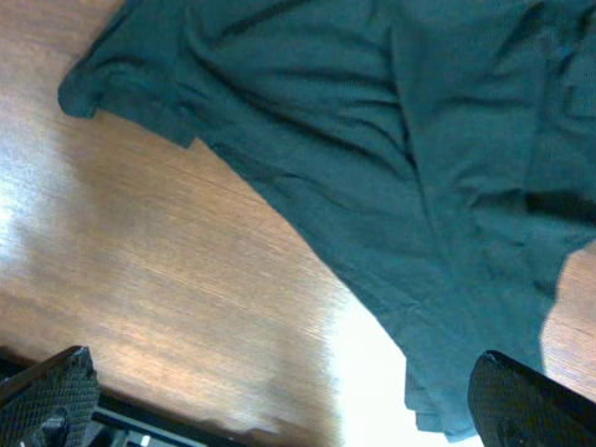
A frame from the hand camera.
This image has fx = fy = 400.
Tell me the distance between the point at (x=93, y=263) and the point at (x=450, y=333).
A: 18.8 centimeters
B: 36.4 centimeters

B

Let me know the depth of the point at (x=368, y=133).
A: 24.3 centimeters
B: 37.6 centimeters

B

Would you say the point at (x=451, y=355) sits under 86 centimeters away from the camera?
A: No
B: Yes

B

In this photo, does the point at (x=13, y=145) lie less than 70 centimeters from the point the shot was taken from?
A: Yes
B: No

A

